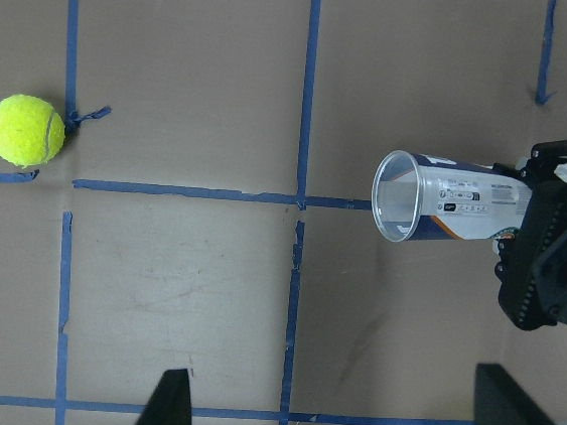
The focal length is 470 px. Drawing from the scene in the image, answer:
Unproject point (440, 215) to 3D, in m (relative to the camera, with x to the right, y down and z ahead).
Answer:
(0.122, 0.002, 0.359)

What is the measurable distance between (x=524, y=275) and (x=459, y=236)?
10.0 centimetres

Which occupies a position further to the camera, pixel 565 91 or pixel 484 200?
pixel 565 91

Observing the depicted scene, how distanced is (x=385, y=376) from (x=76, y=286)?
34.6 centimetres

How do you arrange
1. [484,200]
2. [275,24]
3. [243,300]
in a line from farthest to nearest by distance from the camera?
1. [243,300]
2. [275,24]
3. [484,200]

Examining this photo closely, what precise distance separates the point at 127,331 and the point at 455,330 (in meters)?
0.36

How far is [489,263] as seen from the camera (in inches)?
19.72

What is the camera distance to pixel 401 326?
0.51 m

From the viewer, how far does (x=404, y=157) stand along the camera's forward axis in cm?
37.8

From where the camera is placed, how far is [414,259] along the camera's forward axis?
0.50 m

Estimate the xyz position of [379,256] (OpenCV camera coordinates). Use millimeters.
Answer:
(103, 47, 498)

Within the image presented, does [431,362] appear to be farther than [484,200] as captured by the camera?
Yes

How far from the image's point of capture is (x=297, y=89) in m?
0.48

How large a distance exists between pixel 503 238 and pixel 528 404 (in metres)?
0.28

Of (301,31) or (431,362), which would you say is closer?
(301,31)

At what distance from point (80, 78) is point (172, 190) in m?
0.14

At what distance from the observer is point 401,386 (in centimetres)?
51.4

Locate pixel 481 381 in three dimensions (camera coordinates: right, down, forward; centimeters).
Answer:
(6.0, 5.1, 13.9)

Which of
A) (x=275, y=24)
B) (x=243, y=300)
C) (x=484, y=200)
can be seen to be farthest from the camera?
(x=243, y=300)

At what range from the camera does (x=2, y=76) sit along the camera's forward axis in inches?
18.57

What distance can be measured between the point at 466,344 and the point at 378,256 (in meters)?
0.14

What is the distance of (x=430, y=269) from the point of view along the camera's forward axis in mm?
500

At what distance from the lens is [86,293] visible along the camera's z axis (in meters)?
0.50
